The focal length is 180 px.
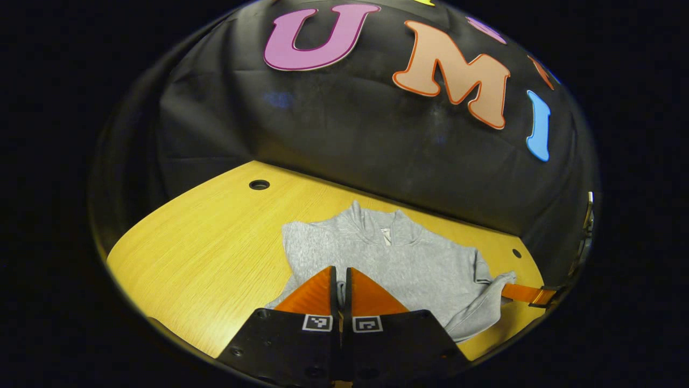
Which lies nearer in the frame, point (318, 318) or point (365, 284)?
point (318, 318)

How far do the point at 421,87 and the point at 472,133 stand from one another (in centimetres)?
17.4

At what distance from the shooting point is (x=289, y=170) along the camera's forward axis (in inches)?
19.30

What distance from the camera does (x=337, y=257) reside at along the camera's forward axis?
0.222 meters

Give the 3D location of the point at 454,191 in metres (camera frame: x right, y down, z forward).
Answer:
(0.296, -0.019, 0.395)

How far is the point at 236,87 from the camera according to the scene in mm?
348

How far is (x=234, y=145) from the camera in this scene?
1.514 feet

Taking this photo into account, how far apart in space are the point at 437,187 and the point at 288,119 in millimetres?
437

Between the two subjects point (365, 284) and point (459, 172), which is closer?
point (365, 284)

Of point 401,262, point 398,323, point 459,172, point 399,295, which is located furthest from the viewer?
point 459,172

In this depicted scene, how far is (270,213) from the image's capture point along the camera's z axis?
0.308 m

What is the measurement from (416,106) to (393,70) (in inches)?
4.37

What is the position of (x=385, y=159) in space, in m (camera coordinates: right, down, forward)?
(0.099, -0.106, 0.398)

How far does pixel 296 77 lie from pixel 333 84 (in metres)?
0.106

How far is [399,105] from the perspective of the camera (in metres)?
0.320

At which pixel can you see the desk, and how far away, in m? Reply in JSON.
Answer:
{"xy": [216, 253], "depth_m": 0.187}

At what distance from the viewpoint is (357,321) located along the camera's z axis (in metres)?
0.065

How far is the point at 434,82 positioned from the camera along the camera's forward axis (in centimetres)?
26.2
